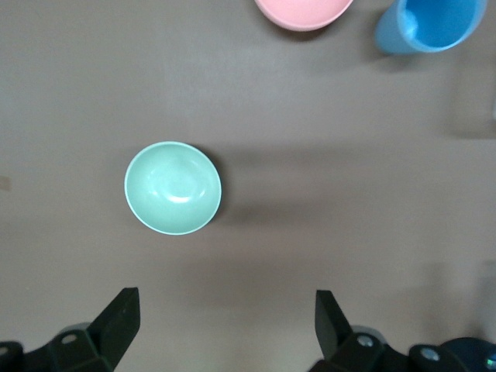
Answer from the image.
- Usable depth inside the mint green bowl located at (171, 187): 4.0 cm
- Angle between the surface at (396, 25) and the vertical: 4 degrees
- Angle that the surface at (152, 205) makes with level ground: 49 degrees
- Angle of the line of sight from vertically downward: 15 degrees
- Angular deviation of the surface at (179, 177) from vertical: 85 degrees
